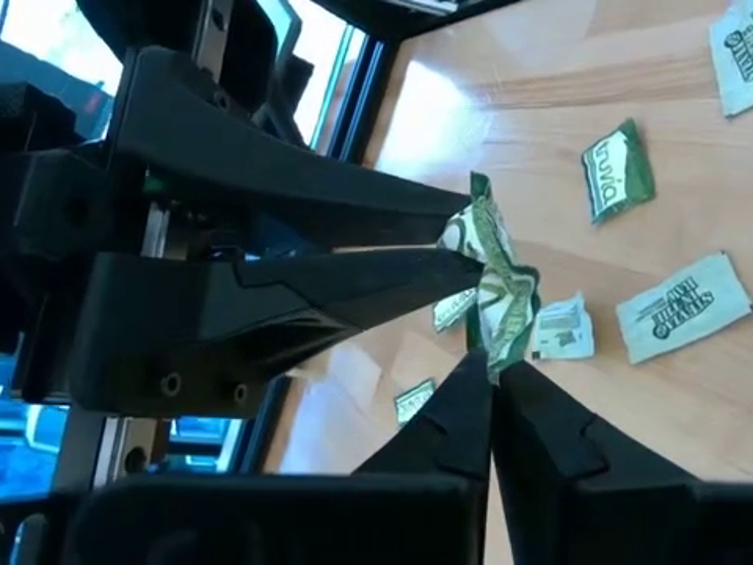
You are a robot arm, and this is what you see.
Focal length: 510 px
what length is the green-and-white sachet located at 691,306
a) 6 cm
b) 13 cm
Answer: a
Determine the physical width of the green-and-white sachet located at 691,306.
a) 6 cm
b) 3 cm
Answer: b
